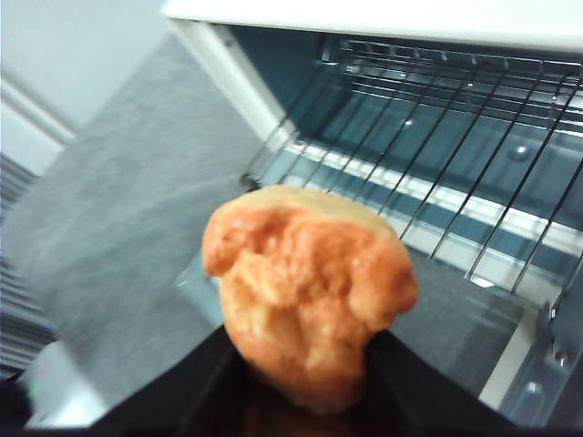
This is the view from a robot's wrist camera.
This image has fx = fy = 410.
> What does the golden-brown bread at <314, 269> measure across? Tell me briefly.
Around 1.7 inches across.
> I'd like the distance from the camera to the golden-brown bread at <314, 269>. Tell me briefly.
Roughly 3.3 inches from the viewpoint.
